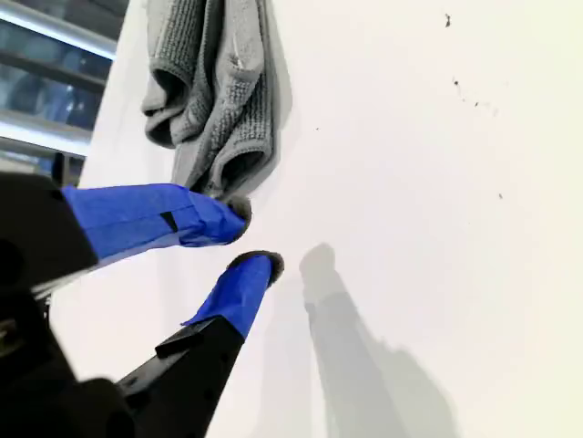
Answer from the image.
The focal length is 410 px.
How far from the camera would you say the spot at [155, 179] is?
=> About 34.0 cm
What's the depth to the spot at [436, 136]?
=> About 12.1 cm
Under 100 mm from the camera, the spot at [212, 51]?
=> Nope
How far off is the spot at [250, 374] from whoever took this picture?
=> About 17.9 cm
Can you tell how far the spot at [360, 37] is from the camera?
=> About 15.4 cm
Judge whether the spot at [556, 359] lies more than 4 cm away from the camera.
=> Yep
